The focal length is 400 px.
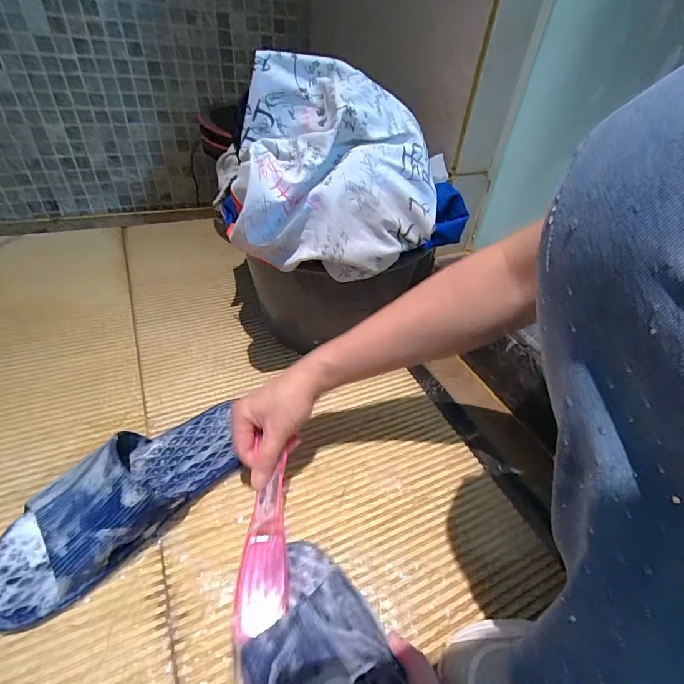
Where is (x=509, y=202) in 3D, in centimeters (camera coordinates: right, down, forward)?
(31.3, -25.7, 72.2)

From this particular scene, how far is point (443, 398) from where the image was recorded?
575 millimetres

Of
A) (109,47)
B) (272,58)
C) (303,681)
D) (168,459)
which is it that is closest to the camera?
(303,681)

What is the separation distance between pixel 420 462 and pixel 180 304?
0.46m

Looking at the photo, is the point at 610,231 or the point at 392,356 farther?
the point at 392,356

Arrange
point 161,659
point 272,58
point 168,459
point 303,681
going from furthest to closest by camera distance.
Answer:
point 168,459, point 272,58, point 161,659, point 303,681

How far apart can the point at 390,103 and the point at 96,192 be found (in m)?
0.71

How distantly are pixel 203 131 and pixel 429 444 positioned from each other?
60.4cm

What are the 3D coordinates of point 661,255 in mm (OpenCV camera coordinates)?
(116, -31, 139)

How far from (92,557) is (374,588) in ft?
0.80

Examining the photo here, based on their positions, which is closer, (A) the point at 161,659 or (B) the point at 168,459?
(A) the point at 161,659

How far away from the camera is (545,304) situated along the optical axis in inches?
7.61

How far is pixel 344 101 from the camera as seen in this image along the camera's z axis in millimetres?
384

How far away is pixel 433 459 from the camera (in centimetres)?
47.3

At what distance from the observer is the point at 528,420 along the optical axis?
0.53 meters

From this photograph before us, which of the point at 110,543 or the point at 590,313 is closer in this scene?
the point at 590,313

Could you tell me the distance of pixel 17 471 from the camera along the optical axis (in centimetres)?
42.7

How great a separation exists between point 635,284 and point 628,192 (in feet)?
0.11

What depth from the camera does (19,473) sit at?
0.42 meters

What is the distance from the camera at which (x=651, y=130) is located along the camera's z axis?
14.3 cm

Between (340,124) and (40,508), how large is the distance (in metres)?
0.45

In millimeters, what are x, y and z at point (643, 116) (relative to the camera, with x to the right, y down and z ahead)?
(118, -88, 150)

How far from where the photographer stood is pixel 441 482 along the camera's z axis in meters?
0.45
